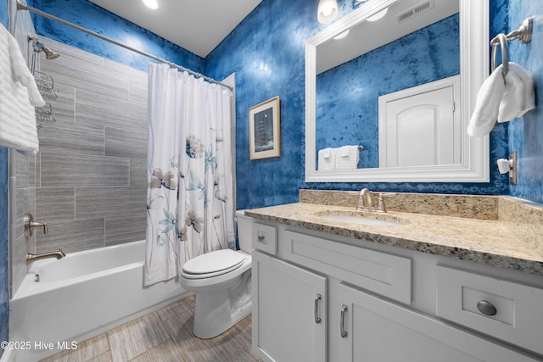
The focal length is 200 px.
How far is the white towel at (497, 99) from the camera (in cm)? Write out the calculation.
Opposite edges: (525, 69), (469, 136)
Actual size: about 25.4 cm
Apparent size = sqrt((525 - 469)^2 + (136 - 69)^2) = 87 px
Depth = focal length * actual size / apparent size = 200 * 25.4 / 87 = 58.4 cm
